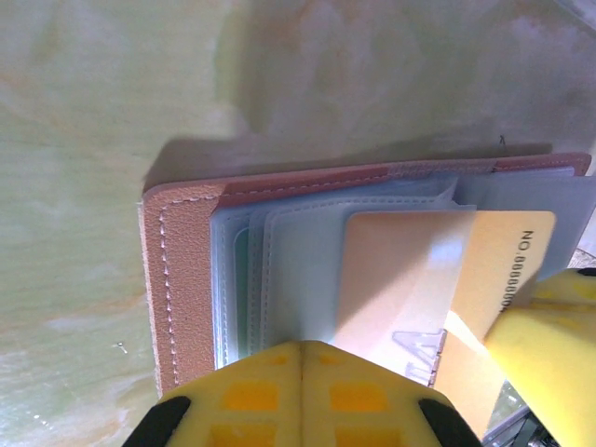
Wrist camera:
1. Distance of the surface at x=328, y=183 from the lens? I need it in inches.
3.4 inches
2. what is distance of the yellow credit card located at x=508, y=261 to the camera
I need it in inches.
3.8 inches
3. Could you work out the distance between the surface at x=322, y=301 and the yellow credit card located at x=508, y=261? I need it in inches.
2.0 inches
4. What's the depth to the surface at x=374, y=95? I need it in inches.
3.3 inches
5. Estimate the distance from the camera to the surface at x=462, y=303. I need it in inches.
4.0 inches
